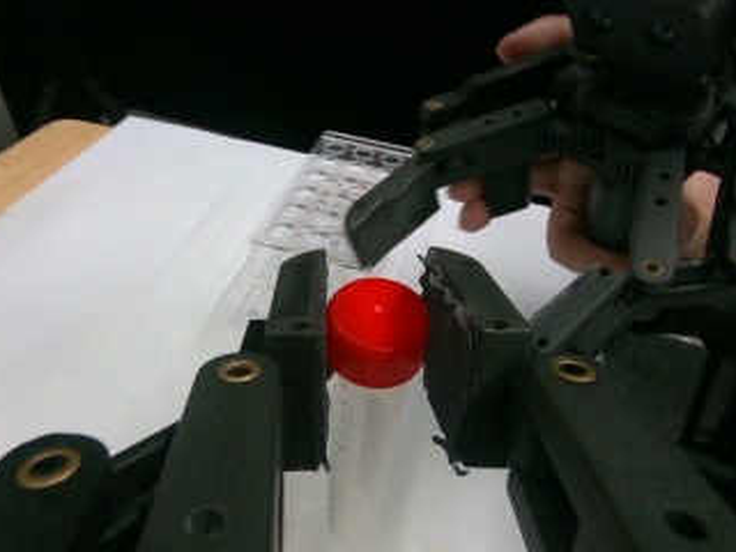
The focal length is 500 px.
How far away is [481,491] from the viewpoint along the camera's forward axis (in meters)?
0.288

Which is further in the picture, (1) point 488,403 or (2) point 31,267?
(2) point 31,267

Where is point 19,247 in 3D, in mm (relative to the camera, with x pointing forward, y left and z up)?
(377, 279, 23)

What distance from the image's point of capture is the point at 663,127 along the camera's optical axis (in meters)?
0.165

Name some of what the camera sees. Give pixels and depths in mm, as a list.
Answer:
- red cap (376, 334): 88 mm

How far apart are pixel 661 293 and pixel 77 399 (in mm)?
306

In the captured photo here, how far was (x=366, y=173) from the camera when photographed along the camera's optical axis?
15.42 inches

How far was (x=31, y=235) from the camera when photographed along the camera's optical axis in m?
0.387

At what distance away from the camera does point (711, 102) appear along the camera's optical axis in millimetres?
164

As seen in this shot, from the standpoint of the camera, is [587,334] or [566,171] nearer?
[587,334]

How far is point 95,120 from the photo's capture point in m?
1.389

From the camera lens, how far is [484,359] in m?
0.075

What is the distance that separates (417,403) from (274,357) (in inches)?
10.38

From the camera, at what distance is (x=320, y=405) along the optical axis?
0.257ft

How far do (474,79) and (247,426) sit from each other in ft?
0.585

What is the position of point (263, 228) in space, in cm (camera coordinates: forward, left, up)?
(32.2, 6.9, 3.1)

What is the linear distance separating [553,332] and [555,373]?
0.220 feet
